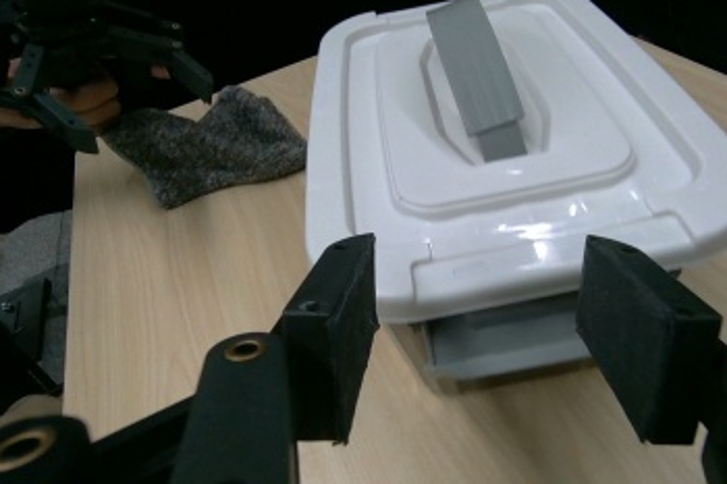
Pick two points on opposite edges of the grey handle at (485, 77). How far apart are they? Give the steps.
Real span ~ 2.5 cm
Endpoints: (451, 90), (507, 70)
Span in the image = sqrt((507 - 451)**2 + (90 - 70)**2) = 59 px
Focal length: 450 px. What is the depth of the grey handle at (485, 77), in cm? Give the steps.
Depth = focal length * real span / span in the image = 450 * 2.5 / 59 = 19.1 cm
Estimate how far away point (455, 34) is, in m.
0.212
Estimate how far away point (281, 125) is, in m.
0.420
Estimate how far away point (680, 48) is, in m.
1.529
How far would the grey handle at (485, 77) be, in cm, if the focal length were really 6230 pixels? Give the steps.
Depth = focal length * real span / span in the image = 6230 * 2.5 / 59 = 264.0 cm
